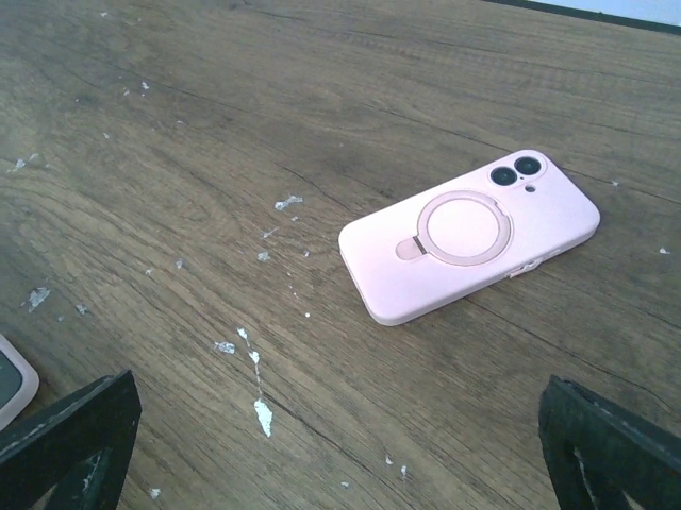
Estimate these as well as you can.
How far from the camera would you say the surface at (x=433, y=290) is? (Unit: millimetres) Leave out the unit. 243
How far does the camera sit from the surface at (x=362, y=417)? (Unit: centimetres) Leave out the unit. 22.6
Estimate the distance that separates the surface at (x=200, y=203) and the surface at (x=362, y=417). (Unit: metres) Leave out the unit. 0.203
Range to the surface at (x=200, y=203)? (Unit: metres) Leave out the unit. 0.325
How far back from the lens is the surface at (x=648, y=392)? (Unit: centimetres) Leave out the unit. 20.8
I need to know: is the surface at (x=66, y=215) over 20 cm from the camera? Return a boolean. true
